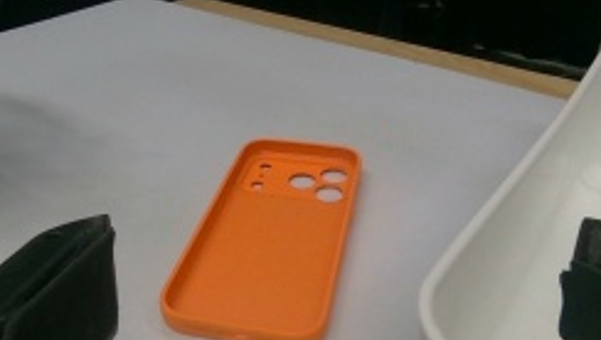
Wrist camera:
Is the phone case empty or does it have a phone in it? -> Empty
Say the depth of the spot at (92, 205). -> The camera is 0.31 meters from the spot at (92, 205).
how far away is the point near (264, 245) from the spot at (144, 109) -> Somewhere around 0.19 meters.
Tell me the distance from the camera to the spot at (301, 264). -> I'd estimate 0.26 meters.
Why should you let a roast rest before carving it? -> Resting helps the meat hold on to its juices, so it stays moist when you slice it.
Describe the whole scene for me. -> You are looking down at a light-coloured table with an orange phone case lying on it, its camera cutouts at the far end. A white container with a raised side is partly in view on the right, and your two dark gripper fingers show at the lower edges. Beyond the table's wood-toned edge, the background is dark.
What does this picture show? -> An orange phone case lies on a pale tabletop between your dark gripper fingers, with part of a white container on the right.
